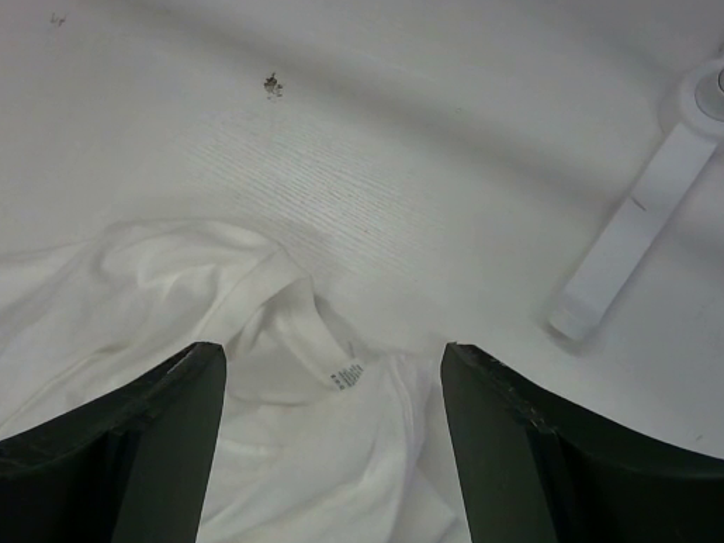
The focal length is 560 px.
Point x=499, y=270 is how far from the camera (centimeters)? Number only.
38.4
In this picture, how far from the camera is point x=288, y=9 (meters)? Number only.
0.433
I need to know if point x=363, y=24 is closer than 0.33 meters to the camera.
no
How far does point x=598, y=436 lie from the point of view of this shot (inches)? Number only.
3.2
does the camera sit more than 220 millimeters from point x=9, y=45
yes
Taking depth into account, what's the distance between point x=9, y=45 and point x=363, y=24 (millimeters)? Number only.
297
